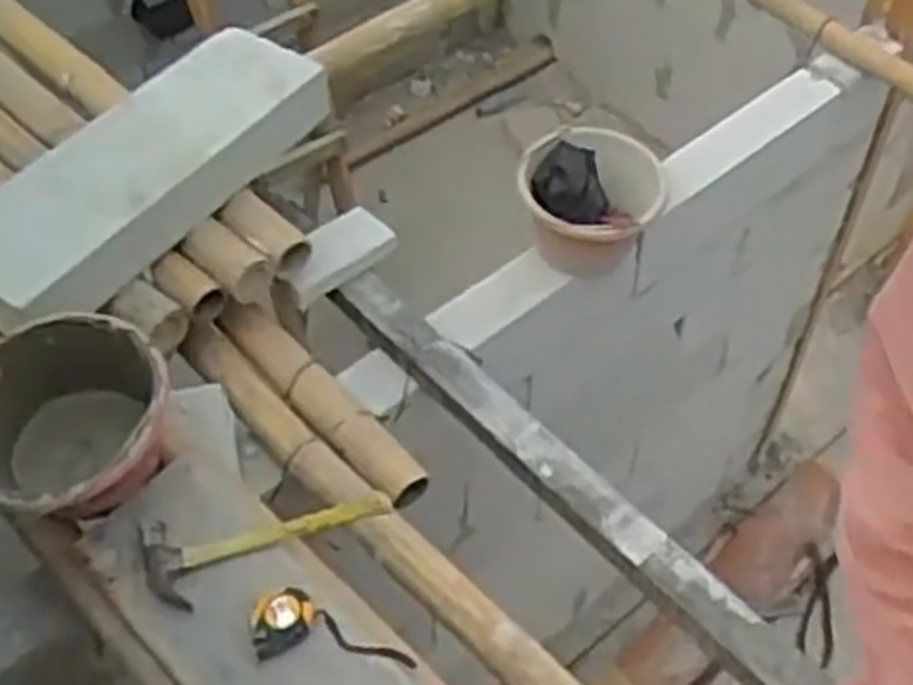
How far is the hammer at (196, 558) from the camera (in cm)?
136.3
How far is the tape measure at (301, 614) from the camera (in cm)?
129.3
